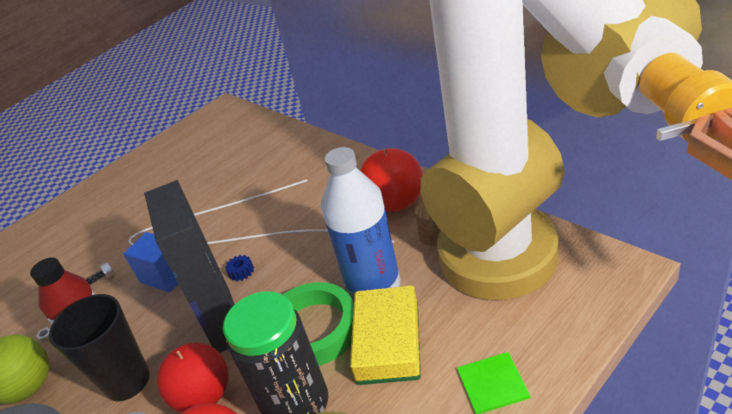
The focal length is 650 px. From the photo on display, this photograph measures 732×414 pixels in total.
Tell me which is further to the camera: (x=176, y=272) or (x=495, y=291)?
(x=495, y=291)

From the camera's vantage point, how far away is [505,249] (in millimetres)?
693

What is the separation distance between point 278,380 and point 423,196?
0.809ft

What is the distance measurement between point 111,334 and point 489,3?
1.542 ft

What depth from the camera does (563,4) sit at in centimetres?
54.8

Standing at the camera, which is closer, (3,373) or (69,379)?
(3,373)

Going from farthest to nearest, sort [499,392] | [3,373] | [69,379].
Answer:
[69,379] → [3,373] → [499,392]

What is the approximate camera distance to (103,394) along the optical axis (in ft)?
2.330

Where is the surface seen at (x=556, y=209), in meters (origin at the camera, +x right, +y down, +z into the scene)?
(0.299, 0.003, 1.021)

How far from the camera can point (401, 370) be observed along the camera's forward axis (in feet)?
2.092

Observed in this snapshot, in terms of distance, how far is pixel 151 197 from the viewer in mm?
674

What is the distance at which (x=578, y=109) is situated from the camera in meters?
0.640

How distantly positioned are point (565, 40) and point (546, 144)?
0.110 meters

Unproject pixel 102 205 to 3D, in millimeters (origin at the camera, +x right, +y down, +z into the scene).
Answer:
(-405, -2, 997)

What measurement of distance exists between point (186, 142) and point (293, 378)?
62.4 cm

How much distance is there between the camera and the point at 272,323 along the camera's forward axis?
56.1 centimetres

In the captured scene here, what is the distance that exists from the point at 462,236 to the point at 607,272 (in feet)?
0.556

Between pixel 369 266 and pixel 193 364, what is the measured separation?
0.673 feet

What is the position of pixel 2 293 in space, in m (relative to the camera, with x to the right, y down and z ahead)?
(-0.492, 0.117, 0.878)

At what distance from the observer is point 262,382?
1.882 ft

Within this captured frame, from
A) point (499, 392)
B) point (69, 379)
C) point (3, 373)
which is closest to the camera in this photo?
point (499, 392)

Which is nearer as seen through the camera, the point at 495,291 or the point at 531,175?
the point at 531,175

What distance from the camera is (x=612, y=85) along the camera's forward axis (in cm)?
58.8
